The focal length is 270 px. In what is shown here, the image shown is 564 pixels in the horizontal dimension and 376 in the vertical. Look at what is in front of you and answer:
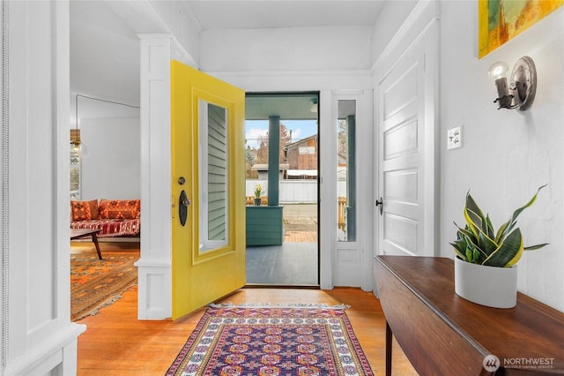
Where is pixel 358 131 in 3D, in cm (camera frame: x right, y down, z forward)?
(78, -57, 278)

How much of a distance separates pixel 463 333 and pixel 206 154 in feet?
7.60

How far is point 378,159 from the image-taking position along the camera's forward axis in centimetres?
260

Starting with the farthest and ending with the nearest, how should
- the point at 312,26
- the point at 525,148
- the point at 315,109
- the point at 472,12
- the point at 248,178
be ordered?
the point at 248,178, the point at 315,109, the point at 312,26, the point at 472,12, the point at 525,148

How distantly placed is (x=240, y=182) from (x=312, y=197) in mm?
4034

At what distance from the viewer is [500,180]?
3.83 feet

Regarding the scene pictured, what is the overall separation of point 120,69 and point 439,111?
12.1 feet

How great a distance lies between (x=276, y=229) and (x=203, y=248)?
2445mm

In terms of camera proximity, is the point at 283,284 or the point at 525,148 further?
the point at 283,284

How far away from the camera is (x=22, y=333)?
0.84 meters

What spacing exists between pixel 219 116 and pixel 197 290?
1552 mm

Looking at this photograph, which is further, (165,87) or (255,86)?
(255,86)

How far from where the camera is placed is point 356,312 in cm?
229

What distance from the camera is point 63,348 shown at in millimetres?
985

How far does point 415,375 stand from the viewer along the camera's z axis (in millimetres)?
1541

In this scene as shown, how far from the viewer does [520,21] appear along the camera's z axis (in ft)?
3.45

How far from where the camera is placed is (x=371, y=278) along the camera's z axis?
2.75m

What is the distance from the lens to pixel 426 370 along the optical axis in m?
0.86

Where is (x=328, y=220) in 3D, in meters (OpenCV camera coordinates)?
(0.47, 0.33, 2.76)

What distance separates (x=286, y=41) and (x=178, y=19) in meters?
1.04

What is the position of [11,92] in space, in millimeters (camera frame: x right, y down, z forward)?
(-814, -287, 815)

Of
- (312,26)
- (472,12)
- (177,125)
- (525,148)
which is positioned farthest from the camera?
(312,26)

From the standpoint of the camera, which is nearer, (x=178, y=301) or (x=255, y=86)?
(x=178, y=301)
